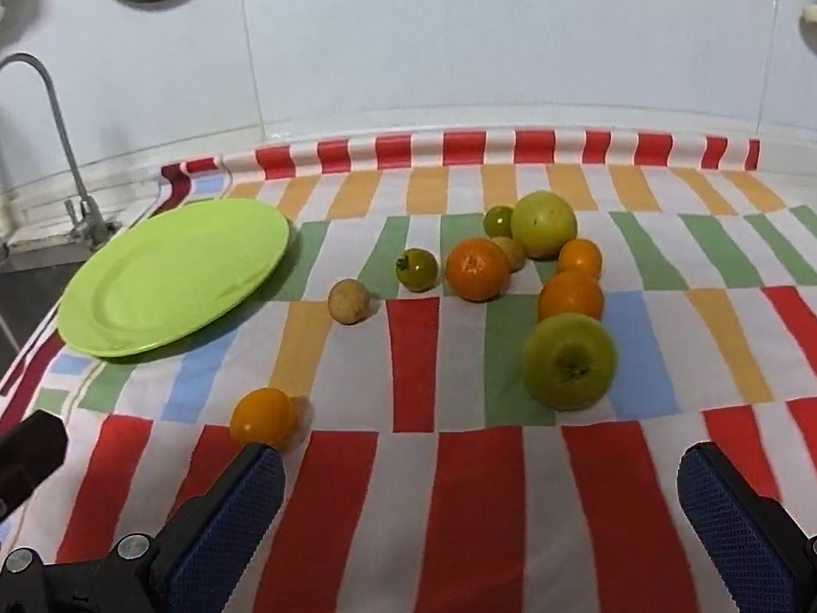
Would sliding the small tan fruit near column 348, row 300 rightward in the image start closing the horizontal gap to the green apple?
Answer:
yes
Placing cropped thumbnails of the green apple and the small tan fruit near column 348, row 300 side by side in their original left-to-right order, which would be at the left end, the small tan fruit near column 348, row 300 or the green apple?
Answer:
the small tan fruit
